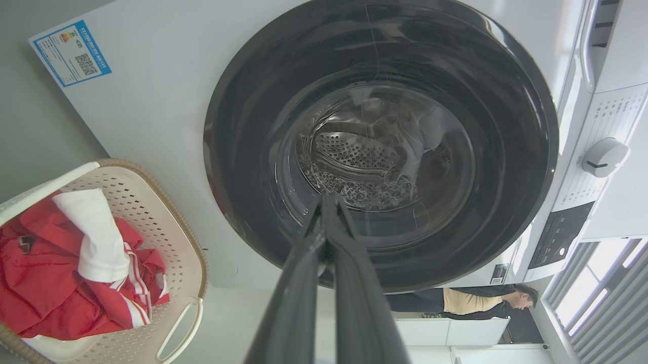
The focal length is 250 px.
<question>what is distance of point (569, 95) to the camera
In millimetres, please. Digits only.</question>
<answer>304</answer>
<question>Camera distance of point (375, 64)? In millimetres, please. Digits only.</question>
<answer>286</answer>
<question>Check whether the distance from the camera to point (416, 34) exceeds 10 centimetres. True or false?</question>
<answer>True</answer>
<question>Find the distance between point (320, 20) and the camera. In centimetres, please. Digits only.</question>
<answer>26.3</answer>
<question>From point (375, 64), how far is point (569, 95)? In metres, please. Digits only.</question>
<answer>0.258</answer>
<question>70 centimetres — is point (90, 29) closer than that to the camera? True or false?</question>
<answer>True</answer>
